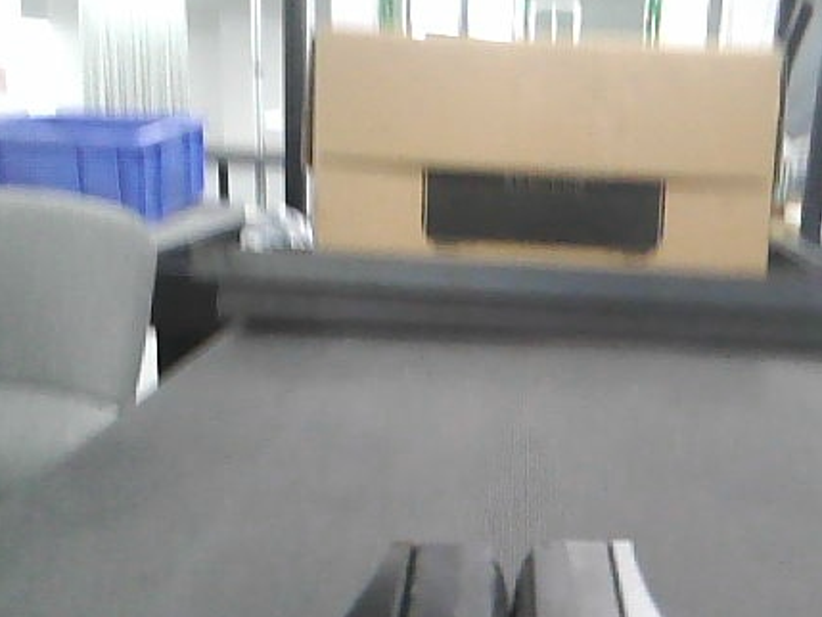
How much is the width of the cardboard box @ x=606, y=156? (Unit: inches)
8.3 in
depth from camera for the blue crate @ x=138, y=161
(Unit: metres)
1.527 m
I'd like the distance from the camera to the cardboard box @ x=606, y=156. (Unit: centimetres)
94.5 cm
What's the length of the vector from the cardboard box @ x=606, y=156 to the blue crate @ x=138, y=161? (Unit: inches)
35.4 in
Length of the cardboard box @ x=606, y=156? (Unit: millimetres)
466 mm
